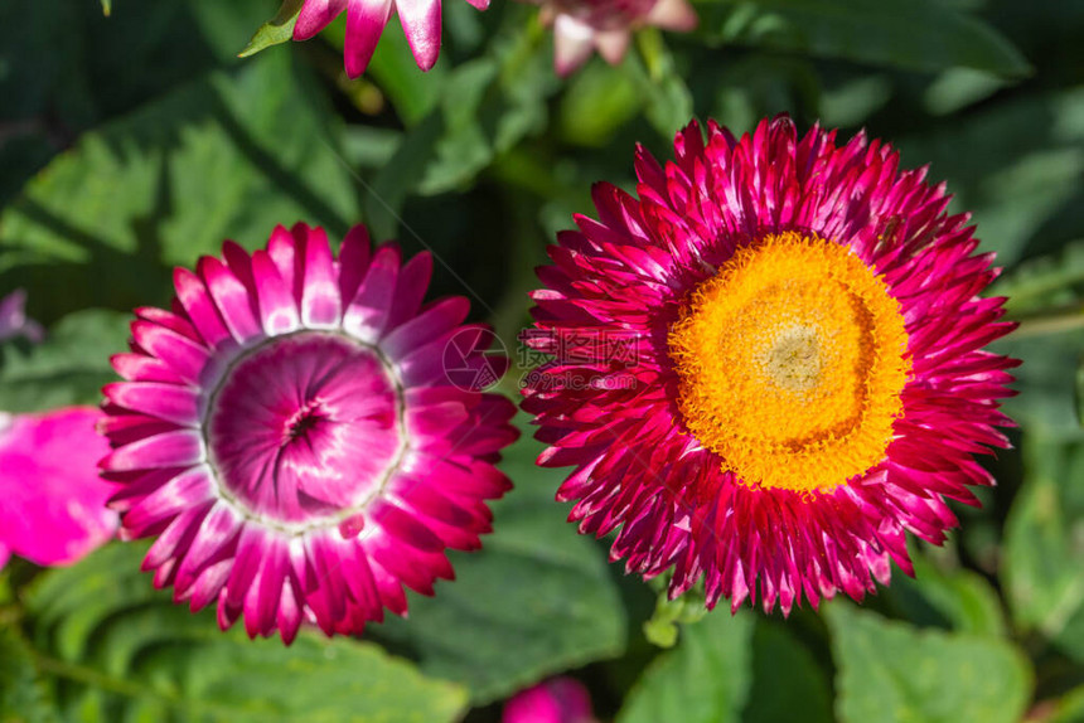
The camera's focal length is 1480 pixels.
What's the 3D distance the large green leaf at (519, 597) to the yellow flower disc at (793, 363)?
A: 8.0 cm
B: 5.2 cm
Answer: B
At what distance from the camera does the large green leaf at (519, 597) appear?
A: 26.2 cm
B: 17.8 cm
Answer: B
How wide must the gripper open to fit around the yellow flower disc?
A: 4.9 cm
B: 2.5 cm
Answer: B
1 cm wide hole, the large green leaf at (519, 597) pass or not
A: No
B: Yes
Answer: A
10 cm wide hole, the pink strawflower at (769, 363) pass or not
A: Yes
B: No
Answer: A
